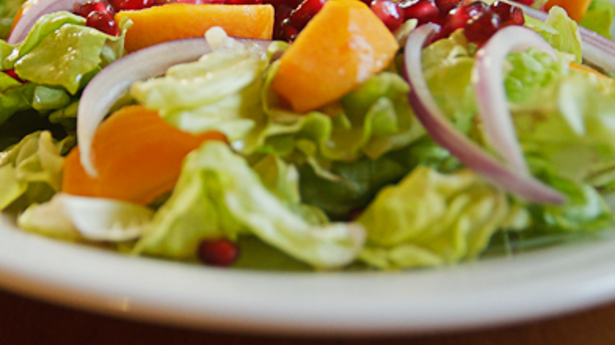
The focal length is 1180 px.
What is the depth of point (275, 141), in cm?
29.5
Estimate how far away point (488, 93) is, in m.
0.28
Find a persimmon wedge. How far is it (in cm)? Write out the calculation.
Pixel: (132, 157)
Edge pixels: (61, 182), (218, 132)
Size in the image = sqrt((218 - 61)^2 + (182 - 132)^2) = 165 px
True size: about 4.1 cm
Depth = focal length * true size / size in the image = 1180 * 4.1 / 165 = 29.3 cm
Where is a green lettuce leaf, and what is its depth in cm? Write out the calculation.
Pixel: (239, 214)
Edge pixels: (170, 198), (363, 242)
Size in the image = sqrt((363 - 170)^2 + (242 - 198)^2) = 198 px
True size: about 4.6 cm
Depth = focal length * true size / size in the image = 1180 * 4.6 / 198 = 27.4 cm
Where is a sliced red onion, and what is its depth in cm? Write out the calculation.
Pixel: (126, 77)
Edge pixels: (77, 124), (270, 41)
Size in the image = sqrt((270 - 77)^2 + (124 - 41)^2) = 210 px
True size: about 5.6 cm
Depth = focal length * true size / size in the image = 1180 * 5.6 / 210 = 31.5 cm
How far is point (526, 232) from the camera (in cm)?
28.1
